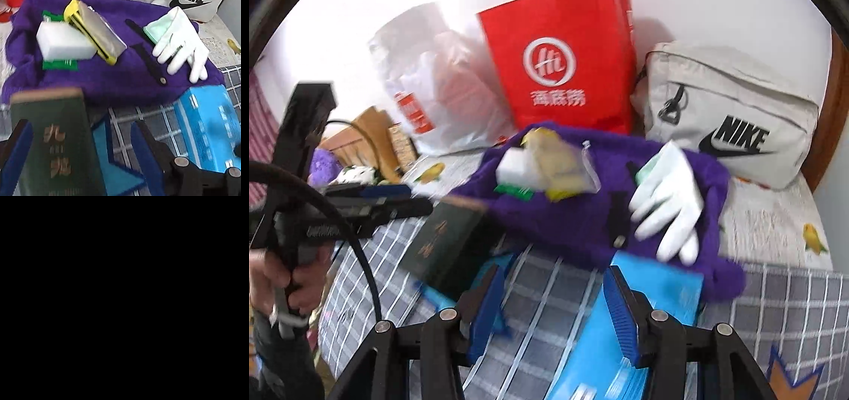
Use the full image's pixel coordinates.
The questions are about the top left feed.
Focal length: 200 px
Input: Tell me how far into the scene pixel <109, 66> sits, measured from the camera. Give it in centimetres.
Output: 30.5 cm
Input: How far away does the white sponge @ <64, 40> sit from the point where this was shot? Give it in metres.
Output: 0.244 m
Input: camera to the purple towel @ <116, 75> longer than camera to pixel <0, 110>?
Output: Yes
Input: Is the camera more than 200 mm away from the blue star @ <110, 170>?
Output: Yes
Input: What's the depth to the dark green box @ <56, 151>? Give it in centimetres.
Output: 16.8 cm
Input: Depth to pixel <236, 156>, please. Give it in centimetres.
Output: 24.1 cm
